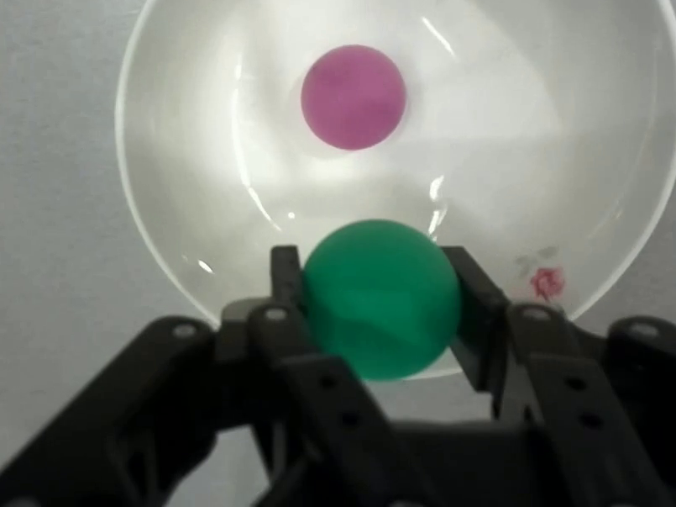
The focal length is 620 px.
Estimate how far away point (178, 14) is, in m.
0.203
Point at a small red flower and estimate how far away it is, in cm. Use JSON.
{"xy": [546, 282], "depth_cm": 22.1}
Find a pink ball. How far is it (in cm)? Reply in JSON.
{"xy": [353, 96], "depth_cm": 22.7}
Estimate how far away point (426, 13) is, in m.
0.236
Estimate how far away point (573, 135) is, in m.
0.227
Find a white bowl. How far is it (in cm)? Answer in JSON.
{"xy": [492, 87], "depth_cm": 24.0}
